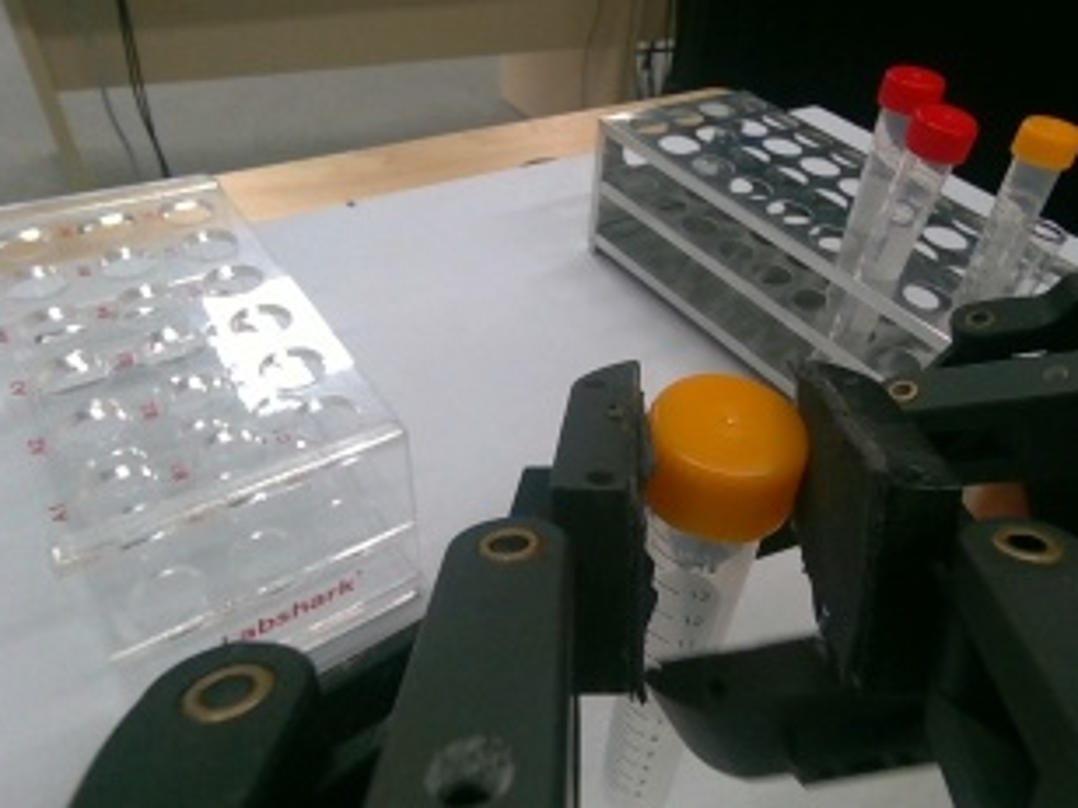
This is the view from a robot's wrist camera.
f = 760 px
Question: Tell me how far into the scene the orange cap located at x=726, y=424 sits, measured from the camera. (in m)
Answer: ~0.085 m

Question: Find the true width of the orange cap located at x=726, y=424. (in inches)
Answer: ~0.7 in

